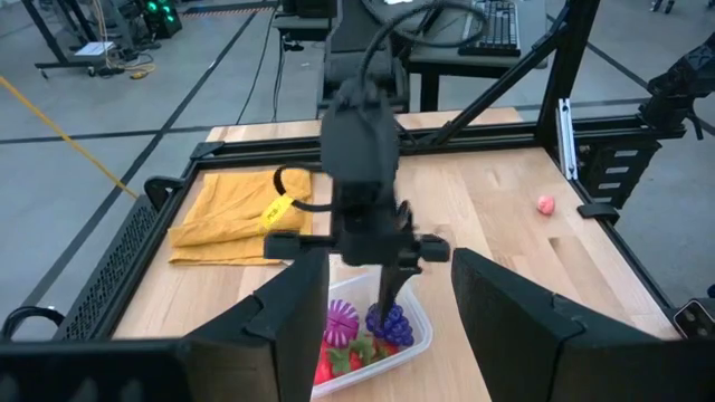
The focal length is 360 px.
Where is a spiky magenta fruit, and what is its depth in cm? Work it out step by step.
Pixel: (340, 324)
Edge pixels: (338, 348), (346, 302)
Apparent span = sqrt((346 - 338)**2 + (348 - 302)**2) = 47 px
Actual span ~ 5.4 cm
Distance = focal length * actual span / apparent span = 360 * 5.4 / 47 = 41.4 cm
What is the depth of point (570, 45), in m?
0.615
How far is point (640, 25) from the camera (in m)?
3.724
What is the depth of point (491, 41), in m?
0.956
